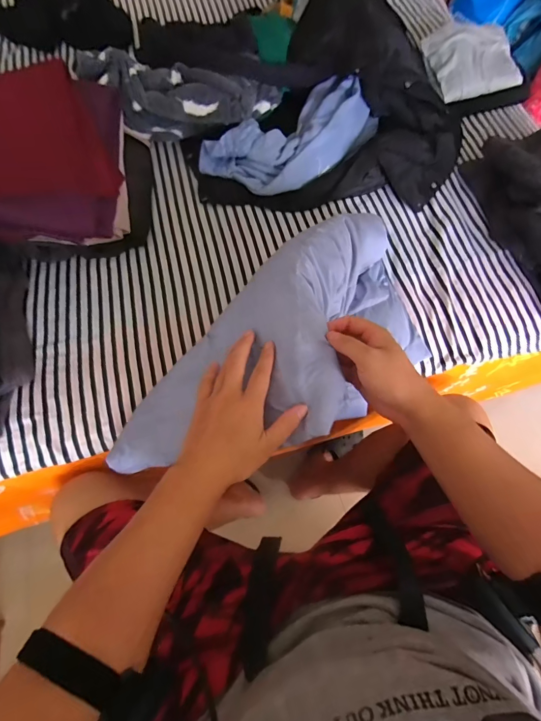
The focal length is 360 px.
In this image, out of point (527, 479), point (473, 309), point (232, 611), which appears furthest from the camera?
point (473, 309)

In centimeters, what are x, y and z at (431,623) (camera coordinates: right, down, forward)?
(16.2, 26.6, 36.1)

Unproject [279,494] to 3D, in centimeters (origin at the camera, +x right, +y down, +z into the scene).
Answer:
(2.5, 36.4, 97.6)

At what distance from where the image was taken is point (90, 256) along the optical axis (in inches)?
28.28

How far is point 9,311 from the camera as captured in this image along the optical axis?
60.7 cm

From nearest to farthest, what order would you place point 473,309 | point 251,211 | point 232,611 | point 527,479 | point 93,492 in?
point 527,479 → point 232,611 → point 93,492 → point 473,309 → point 251,211

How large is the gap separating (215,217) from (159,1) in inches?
31.08

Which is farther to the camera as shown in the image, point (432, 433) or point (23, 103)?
point (23, 103)

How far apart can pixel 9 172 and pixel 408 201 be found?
735 millimetres

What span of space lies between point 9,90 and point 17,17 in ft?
1.868

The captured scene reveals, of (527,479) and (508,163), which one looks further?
(508,163)

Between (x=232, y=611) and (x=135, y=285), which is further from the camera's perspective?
(x=135, y=285)

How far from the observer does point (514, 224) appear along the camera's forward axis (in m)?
0.700

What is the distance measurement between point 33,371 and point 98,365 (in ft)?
0.347

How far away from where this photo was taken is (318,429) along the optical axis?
38.5 centimetres

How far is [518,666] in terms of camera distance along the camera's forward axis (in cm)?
34.9

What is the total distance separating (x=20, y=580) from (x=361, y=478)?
823mm

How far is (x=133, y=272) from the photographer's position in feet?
2.286

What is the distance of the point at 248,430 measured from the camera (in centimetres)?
37.4

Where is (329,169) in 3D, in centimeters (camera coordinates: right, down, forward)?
(12.3, -39.9, 74.9)

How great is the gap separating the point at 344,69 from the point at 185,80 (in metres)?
0.344

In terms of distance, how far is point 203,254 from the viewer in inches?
28.17

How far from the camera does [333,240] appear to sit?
0.524m
